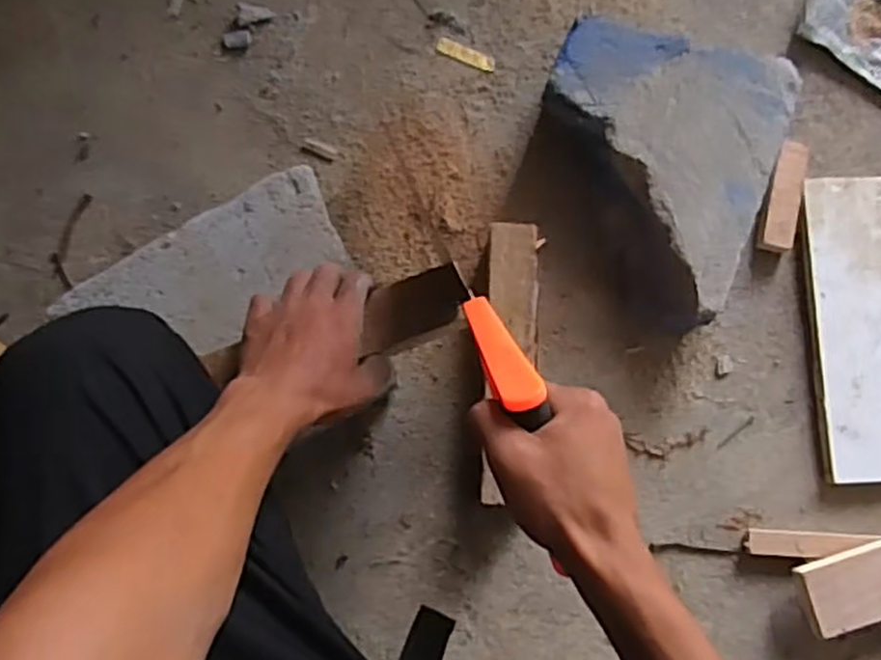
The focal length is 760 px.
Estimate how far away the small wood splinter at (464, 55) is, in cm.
71.5
